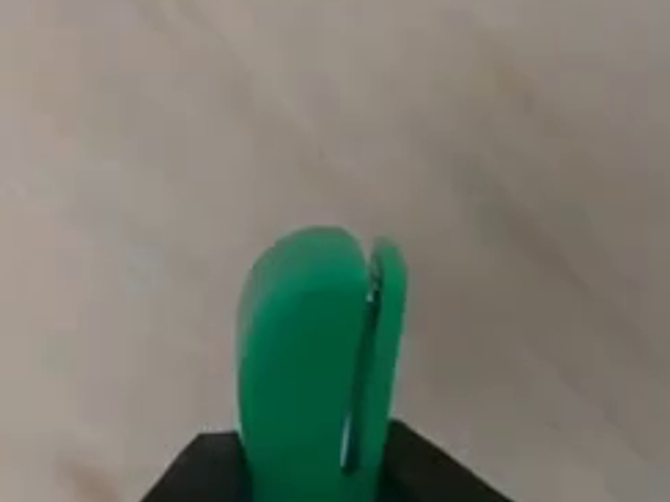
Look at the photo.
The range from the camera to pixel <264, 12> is 4.9 in.
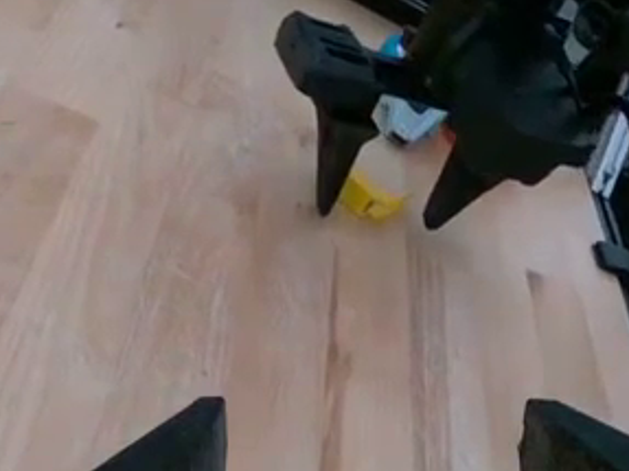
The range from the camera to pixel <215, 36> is 18.9 in.
